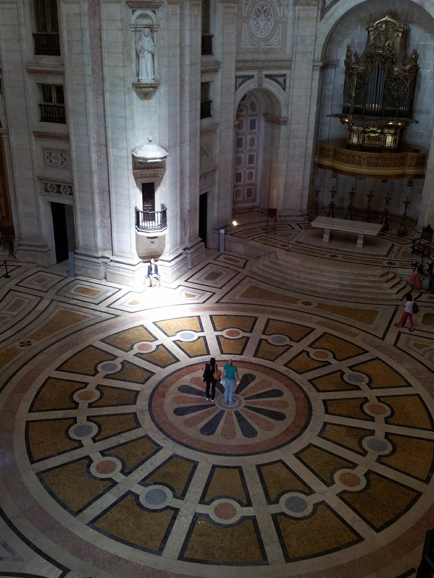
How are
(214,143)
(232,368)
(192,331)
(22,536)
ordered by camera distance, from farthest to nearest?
(214,143) → (192,331) → (232,368) → (22,536)

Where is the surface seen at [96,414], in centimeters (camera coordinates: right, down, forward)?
(-277, 287, 1330)

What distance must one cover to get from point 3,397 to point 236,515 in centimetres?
644

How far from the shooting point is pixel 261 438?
498 inches

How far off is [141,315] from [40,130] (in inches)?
293

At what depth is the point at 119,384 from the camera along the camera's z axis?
47.3ft

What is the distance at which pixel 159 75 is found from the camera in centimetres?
1746

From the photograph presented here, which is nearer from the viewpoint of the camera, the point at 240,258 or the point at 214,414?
the point at 214,414

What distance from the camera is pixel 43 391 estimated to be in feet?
46.0

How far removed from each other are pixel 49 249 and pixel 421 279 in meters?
13.3

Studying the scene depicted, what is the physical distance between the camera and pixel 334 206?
2625 centimetres

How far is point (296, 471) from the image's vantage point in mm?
11725

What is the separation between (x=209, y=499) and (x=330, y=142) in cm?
1849

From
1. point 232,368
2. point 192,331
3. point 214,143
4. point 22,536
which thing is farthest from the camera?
point 214,143

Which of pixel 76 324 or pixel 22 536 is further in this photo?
pixel 76 324

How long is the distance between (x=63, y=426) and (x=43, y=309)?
598 centimetres

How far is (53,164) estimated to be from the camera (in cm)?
1988

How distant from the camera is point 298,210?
25181 millimetres

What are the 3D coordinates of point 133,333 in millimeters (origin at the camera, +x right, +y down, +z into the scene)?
(-2429, 1280, 16838)

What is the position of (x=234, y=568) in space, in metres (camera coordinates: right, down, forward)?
(0.29, 4.62, 9.67)

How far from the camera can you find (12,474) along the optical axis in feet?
37.7

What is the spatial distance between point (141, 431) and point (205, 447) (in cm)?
149

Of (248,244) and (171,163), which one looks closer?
(171,163)
